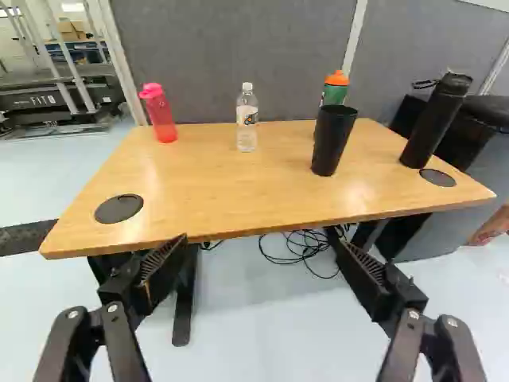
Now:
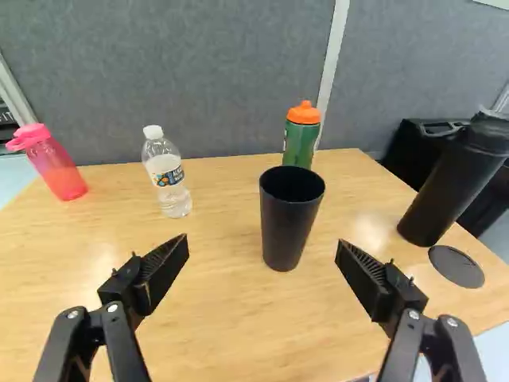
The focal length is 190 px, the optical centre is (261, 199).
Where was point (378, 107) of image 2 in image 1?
[387, 84]
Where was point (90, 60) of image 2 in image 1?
[181, 42]
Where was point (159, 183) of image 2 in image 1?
[245, 122]
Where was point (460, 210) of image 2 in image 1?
[438, 140]
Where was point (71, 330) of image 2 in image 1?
on the gripper
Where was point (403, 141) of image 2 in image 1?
[407, 112]
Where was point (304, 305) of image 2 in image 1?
[340, 189]
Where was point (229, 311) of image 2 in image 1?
[297, 190]
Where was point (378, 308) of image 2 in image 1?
on the gripper
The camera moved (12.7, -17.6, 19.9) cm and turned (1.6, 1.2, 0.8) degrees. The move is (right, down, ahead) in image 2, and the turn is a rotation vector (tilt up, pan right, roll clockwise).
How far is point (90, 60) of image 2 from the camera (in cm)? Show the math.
Match in image 1: (181, 42)
Lens distortion: too large to triangulate
Estimated depth ≈ 45.1 cm
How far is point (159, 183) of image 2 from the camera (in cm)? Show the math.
Match in image 1: (245, 122)
Lens distortion: small
Without the rotation = (245, 122) rotated by (-1.6, -1.2, -0.8) degrees = (240, 128)
Shift in x = 240 - 159 = 81 px
Pixels from centre = 240 - 261 = -21 px
Depth = (focal length * move right - pixels from centre * move ahead) / shift = (190 * 12.7 - (-21) * 19.9) / 81 = (2413 - (-417.9)) / 81 = 2830.9 / 81 = 34.9 cm
